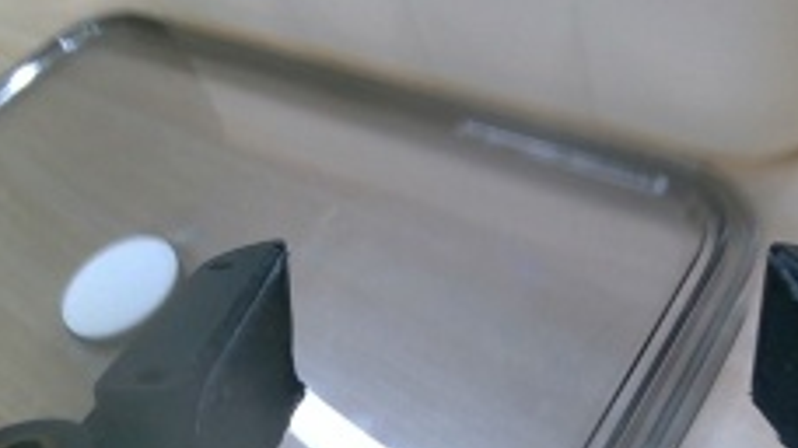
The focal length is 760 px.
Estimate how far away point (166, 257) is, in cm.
22.3
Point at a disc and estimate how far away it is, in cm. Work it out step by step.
Location: (120, 288)
Endpoints: (73, 332), (167, 238)
Apparent size = √((167 − 73)² + (332 − 238)²) = 133 px
True size ≈ 3.7 cm
Depth = focal length × true size ÷ apparent size = 760 × 3.7 ÷ 133 = 21.1 cm
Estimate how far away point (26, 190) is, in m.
0.270
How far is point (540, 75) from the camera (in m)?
0.209
